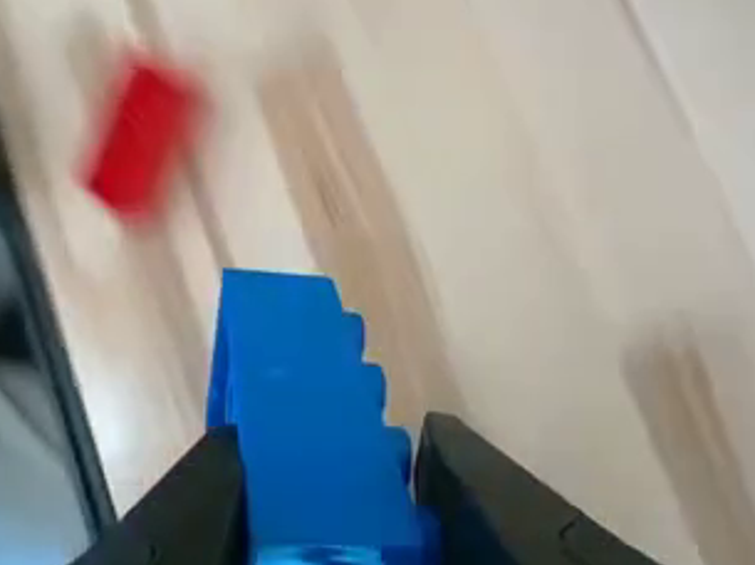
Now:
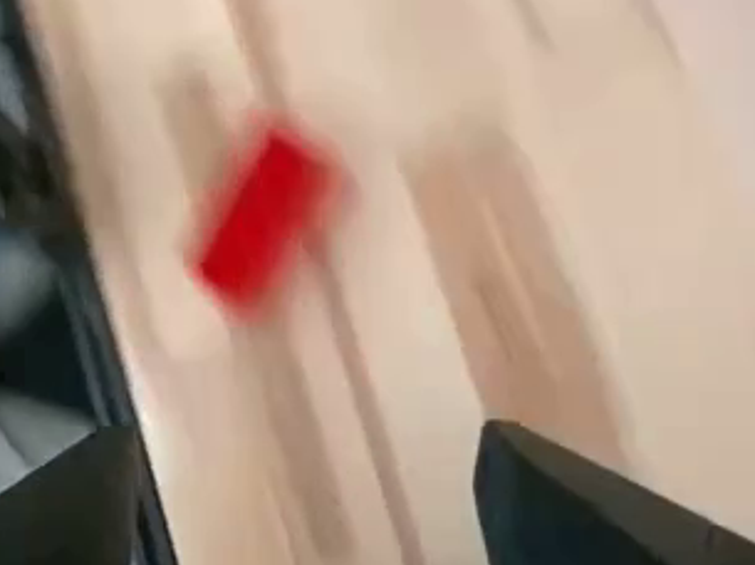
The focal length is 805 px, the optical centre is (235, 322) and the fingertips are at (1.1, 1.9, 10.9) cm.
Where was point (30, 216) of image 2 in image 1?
out of view
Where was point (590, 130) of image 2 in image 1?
[390, 34]
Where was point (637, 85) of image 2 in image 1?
out of view
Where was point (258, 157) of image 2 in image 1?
[130, 84]
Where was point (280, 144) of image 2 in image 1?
[149, 73]
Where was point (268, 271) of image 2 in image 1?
[151, 185]
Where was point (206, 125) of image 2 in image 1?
[98, 67]
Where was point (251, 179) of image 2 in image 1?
[126, 104]
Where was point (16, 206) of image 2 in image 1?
out of view
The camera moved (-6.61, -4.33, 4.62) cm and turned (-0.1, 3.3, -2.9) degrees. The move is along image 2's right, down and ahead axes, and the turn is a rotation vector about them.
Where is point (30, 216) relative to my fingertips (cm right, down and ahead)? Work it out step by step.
In image 1: out of view, so can't triangulate
Estimated depth ≈ 32.4 cm
Right of the camera = (x − centre x) × depth ÷ focal length = (30 − 235) × 32.4 ÷ 805 = -8.3 cm
Down from the camera = (y − centre y) × depth ÷ focal length = (216 − 322) × 32.4 ÷ 805 = -4.3 cm
From the fingertips = (right, down, depth) − fingertips = (-8.3, -4.3, 32.4) − (1.1, 1.9, 10.9) = (-9.4, -6.2, 21.5) cm
Would the fingertips close on that exact spot? no
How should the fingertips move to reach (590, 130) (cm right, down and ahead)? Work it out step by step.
In image 1: (390, 34)
Lens distortion: small
With the camera's turn undone = (390, 34) rotated by (0.1, -3.3, 2.9) degrees = (357, 42)
Parallax in x = 357 − 590 = -233 px
Pixels from centre = 357 − 235 = 122 px
Depth = (focal length × move right − pixels from centre × move ahead) ÷ parallax = (805 × (-6.61) − 122 × 4.62) ÷ (-233) = (-5321.05 − 563.64) ÷ (-233) = -5884.69 ÷ (-233) = 25.3 cm
Right of the camera = (x − centre x) × depth ÷ focal length = (590 − 235) × 25.3 ÷ 805 = 11.2 cm
Down from the camera = (y − centre y) × depth ÷ focal length = (130 − 322) × 25.3 ÷ 805 = -6.0 cm
From the fingertips = (right, down, depth) − fingertips = (11.2, -6.0, 25.3) − (1.1, 1.9, 10.9) = (10.1, -7.9, 14.4) cm
Would the fingertips close on that exact spot? no
